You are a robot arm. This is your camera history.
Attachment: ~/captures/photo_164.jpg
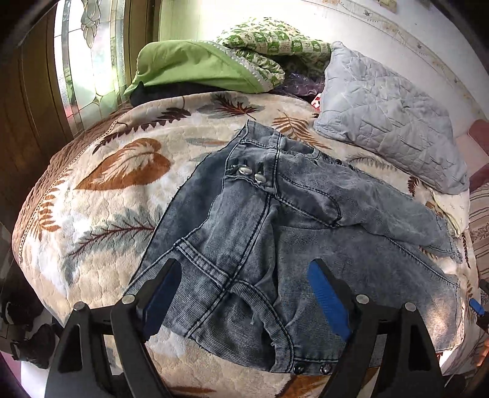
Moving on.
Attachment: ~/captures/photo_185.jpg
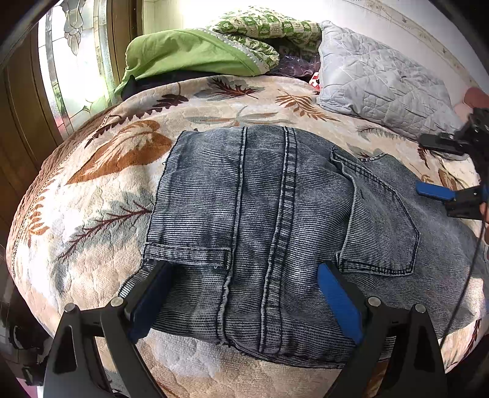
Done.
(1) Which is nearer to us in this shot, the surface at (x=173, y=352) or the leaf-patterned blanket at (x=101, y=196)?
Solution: the surface at (x=173, y=352)
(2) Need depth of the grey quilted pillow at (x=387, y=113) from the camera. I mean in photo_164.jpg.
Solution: 347 millimeters
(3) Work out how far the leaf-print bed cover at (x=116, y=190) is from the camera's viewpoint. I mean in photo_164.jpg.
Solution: 212 millimeters
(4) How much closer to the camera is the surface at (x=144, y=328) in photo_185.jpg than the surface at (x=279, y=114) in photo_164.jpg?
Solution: 376 millimeters
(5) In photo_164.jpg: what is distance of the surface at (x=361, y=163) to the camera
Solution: 380 millimeters
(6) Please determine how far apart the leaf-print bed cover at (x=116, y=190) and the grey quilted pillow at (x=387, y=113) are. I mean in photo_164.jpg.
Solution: 627 millimeters
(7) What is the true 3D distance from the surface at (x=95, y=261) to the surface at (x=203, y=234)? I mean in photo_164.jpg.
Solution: 134 millimeters
